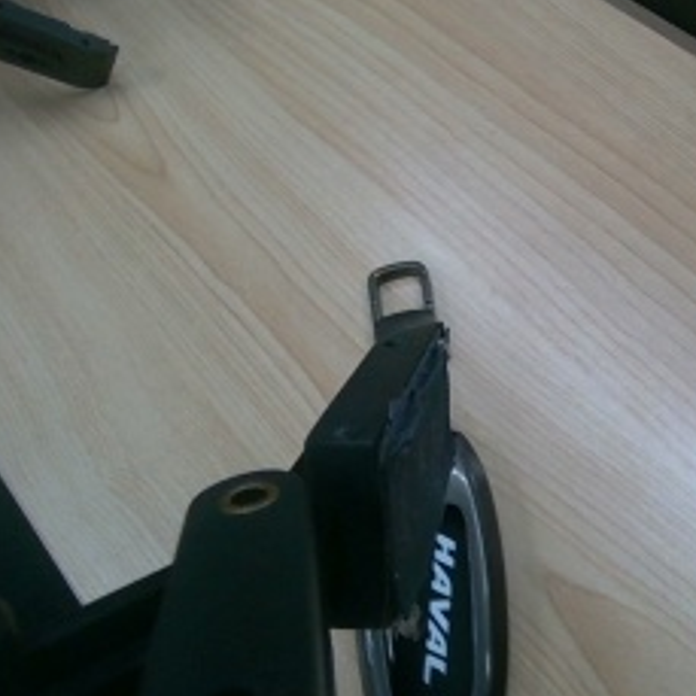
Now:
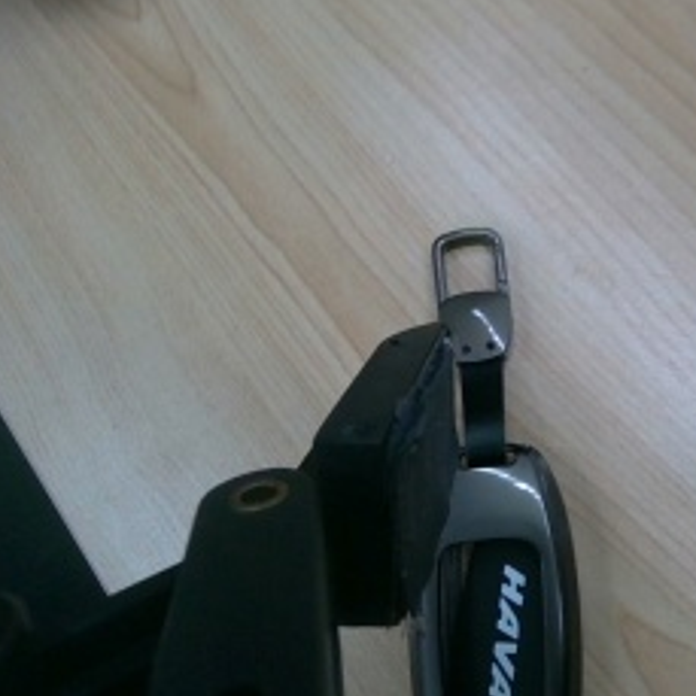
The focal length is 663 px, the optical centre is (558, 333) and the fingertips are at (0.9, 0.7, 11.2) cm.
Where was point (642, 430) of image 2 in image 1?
[555, 415]
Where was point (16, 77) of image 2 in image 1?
[10, 174]
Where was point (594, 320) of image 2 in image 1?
[509, 329]
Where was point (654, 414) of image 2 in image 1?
[565, 402]
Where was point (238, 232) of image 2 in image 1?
[201, 282]
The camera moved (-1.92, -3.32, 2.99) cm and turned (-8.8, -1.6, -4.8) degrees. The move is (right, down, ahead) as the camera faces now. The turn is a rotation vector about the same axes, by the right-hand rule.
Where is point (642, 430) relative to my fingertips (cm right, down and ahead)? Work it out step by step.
In image 1: (555, 415)
Lens distortion: small
With the camera's turn undone = (555, 415) rotated by (8.8, 1.6, 4.8) degrees = (571, 313)
Shift in y = 313 - 430 = -117 px
Pixels from centre = 313 - 333 = -20 px
Depth = (focal length * move down - pixels from centre * move ahead) / shift = (663 * (-3.32) - (-20) * 2.99) / (-117) = (-2201.16 - (-59.8)) / (-117) = -2141.36 / (-117) = 18.3 cm
Right of the camera = (x - centre x) * depth / focal length = (642 - 558) * 18.3 / 663 = 2.3 cm
Down from the camera = (y - centre y) * depth / focal length = (430 - 333) * 18.3 / 663 = 2.7 cm
Offset = (right, down, depth) - fingertips = (2.3, 2.7, 18.3) - (0.9, 0.7, 11.2) = (1.4, 2.0, 7.1) cm
Between the fingers? no
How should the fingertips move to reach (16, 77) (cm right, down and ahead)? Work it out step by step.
In image 1: (10, 174)
Lens distortion: small
With the camera's turn undone = (10, 174) rotated by (8.8, 1.6, 4.8) degrees = (31, 19)
Shift in y = 19 - 77 = -58 px
Pixels from centre = 19 - 333 = -314 px
Depth = (focal length * move down - pixels from centre * move ahead) / shift = (663 * (-3.32) - (-314) * 2.99) / (-58) = (-2201.16 - (-938.86)) / (-58) = -1262.3 / (-58) = 21.8 cm
Right of the camera ≈ -18.0 cm
Down from the camera ≈ -8.5 cm
Offset = (right, down, depth) - fingertips = (-18.0, -8.5, 21.8) - (0.9, 0.7, 11.2) = (-18.9, -9.2, 10.6) cm
Between the fingers? no
